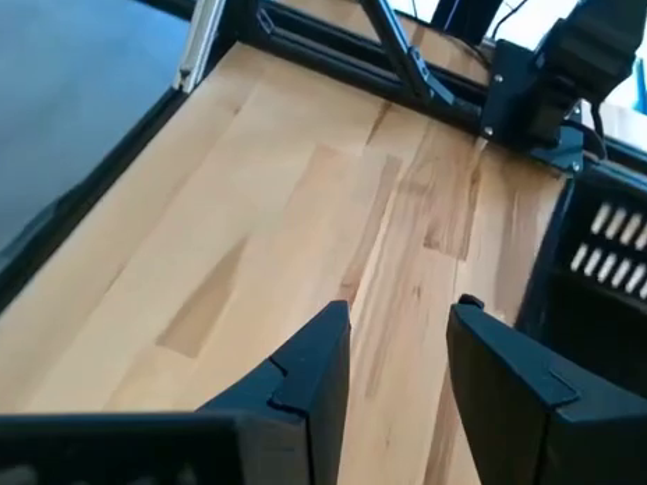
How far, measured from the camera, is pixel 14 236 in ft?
1.173

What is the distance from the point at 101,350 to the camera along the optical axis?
1.064 feet

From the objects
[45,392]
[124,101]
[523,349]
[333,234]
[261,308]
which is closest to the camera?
[523,349]

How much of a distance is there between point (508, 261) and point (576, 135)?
0.680 ft

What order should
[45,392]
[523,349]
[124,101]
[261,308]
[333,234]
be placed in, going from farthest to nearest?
1. [124,101]
2. [333,234]
3. [261,308]
4. [45,392]
5. [523,349]

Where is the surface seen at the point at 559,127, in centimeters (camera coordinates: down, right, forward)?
(-13.0, 26.7, 49.3)

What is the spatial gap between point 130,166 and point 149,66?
17.1cm

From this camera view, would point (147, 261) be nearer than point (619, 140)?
Yes

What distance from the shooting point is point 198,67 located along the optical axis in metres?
0.473

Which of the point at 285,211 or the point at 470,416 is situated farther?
the point at 285,211

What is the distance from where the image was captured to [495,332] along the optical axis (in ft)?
0.277

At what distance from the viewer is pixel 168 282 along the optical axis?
0.360m

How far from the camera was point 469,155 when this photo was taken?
1.654 feet

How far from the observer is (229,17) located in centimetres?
50.9

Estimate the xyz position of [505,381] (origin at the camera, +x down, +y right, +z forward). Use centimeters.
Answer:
(2.3, 3.0, 7.2)

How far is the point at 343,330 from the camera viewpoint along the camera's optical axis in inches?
3.50

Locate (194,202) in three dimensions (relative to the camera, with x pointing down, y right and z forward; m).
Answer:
(-0.035, -0.111, 0.404)

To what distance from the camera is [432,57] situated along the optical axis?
1.933 ft

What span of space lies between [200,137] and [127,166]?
0.073 meters

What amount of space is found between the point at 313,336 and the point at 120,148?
1.302 ft

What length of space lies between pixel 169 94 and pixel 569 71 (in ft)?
1.329

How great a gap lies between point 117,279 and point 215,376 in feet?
0.350

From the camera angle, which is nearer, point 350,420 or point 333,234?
point 350,420
